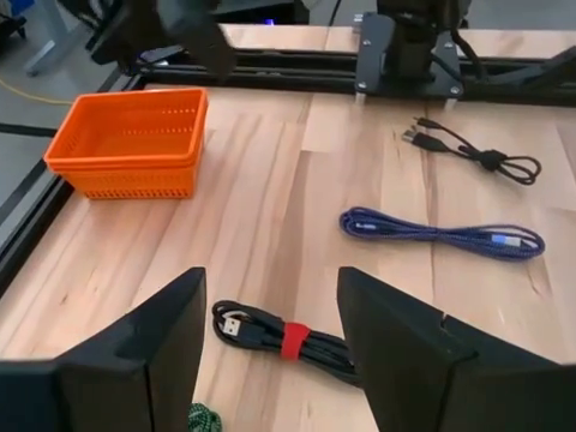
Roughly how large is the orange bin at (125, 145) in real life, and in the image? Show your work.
Actual size ≈ 15.9 cm
Edge pixels: (50, 144), (201, 142)
Apparent size = sqrt((201 - 50)^2 + (144 - 142)^2) = 151 px
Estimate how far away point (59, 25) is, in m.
2.526
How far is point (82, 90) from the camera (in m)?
2.222
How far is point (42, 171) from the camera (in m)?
1.803
